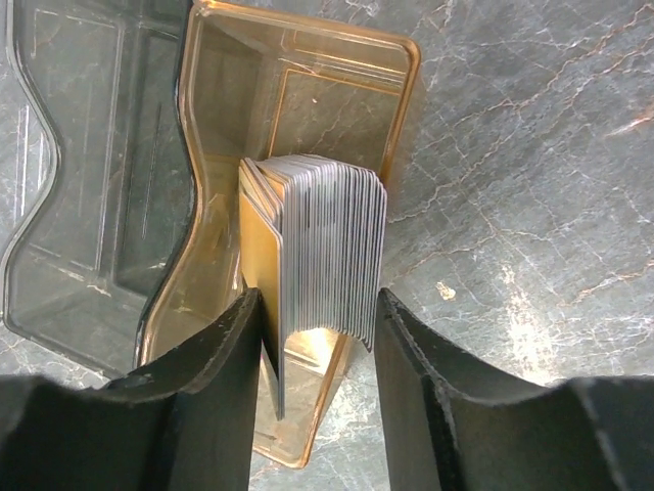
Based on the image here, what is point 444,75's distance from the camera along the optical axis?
18.8 cm

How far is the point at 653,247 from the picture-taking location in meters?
0.18

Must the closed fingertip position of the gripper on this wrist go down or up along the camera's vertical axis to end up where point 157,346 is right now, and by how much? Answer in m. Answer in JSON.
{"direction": "down", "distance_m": 0.026}

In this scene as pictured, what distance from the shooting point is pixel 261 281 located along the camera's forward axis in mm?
143

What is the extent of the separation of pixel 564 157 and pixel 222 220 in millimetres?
151

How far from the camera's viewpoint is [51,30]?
24.6 centimetres

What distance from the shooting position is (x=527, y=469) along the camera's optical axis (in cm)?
4.2

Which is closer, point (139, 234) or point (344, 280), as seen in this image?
point (344, 280)

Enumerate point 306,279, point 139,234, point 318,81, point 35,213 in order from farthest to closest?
point 35,213 > point 139,234 > point 318,81 > point 306,279

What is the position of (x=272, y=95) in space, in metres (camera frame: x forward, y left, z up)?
(0.212, 0.026, 0.072)

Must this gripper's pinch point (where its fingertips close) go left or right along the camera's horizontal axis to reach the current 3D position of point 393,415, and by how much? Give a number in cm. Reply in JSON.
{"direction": "right", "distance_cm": 1.8}

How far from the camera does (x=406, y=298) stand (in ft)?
0.70

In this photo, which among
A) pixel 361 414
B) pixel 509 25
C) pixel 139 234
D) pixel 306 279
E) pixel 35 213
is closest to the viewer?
pixel 306 279

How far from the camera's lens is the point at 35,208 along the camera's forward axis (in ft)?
0.90

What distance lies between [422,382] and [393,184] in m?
0.14

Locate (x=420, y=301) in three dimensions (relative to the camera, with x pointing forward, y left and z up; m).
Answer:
(0.211, -0.044, -0.026)

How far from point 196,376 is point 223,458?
17 millimetres

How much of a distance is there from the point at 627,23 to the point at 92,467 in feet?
0.69

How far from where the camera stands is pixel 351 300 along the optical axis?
146 mm

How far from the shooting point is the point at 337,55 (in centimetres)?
19.6

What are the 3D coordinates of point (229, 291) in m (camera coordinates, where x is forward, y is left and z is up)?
(0.240, 0.053, -0.025)

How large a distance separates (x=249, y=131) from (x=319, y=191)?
9.6cm

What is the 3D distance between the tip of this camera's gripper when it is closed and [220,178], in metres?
0.08

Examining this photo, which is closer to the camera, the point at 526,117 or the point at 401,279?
the point at 526,117

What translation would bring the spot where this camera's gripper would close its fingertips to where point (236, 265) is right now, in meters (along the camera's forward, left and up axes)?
(0.076, 0.043, 0.007)

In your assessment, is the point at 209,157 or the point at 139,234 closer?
the point at 209,157

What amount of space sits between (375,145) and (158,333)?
12.6cm
